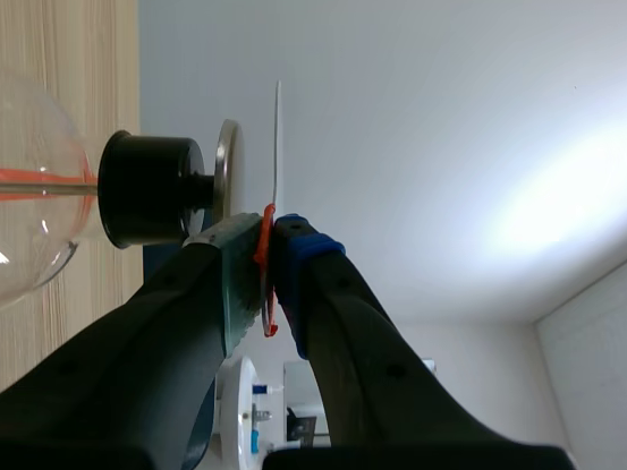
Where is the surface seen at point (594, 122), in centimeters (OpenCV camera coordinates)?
(85.8, -34.3, 133.3)

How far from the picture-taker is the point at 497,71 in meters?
1.172

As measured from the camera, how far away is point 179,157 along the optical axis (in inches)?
5.76

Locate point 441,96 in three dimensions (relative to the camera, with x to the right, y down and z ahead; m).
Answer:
(0.363, -0.393, 1.246)

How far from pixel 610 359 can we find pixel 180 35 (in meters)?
2.424

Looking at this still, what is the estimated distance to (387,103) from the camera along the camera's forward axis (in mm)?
1265

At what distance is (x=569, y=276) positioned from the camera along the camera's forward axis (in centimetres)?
226.3

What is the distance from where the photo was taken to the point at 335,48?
3.601ft

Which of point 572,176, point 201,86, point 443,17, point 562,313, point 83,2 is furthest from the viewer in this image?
point 562,313

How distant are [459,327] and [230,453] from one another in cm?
157.5

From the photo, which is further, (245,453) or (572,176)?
(245,453)

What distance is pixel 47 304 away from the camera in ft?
1.038

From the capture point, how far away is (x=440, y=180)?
1.582 m

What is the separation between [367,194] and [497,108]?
545 mm

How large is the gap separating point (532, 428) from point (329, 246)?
9.876 ft

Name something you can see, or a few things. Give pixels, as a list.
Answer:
- metal cap (226, 171)

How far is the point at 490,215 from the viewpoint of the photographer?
1776mm

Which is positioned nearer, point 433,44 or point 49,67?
point 49,67
